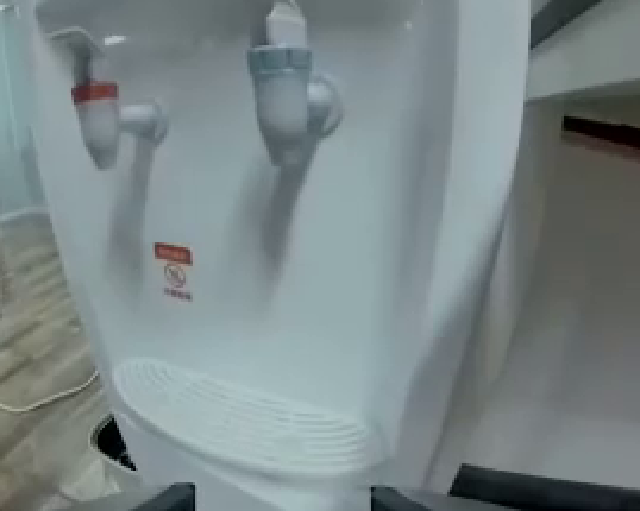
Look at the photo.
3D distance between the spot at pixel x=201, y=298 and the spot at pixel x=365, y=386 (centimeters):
12
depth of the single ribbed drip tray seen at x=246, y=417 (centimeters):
23
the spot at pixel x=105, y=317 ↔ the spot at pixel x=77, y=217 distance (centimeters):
8
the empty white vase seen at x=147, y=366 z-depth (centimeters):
not found
